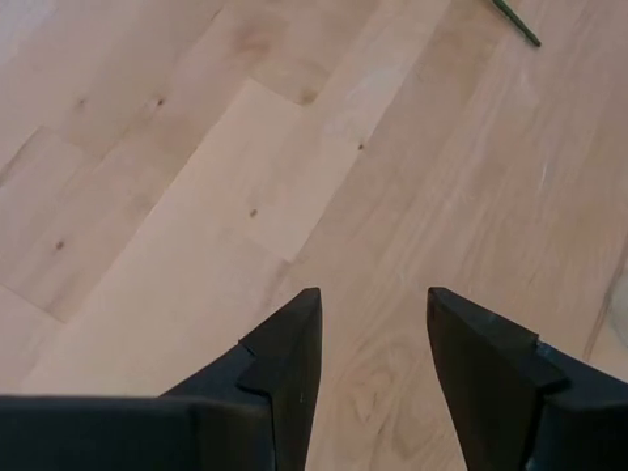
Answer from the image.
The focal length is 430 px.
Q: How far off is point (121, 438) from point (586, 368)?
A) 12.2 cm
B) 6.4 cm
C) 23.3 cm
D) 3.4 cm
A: B
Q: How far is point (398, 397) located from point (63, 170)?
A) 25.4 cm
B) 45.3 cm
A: A
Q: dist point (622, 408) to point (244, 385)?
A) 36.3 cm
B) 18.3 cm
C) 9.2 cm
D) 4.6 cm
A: D
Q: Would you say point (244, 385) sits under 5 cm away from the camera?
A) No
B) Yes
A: A
